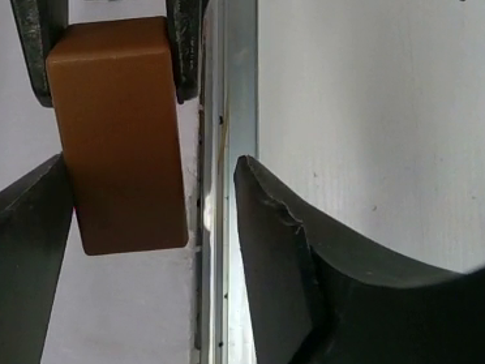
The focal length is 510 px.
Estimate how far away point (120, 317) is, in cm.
35.3
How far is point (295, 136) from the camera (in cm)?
31.6
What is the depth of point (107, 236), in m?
0.134
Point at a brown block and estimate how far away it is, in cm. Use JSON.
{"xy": [111, 68], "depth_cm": 12.0}
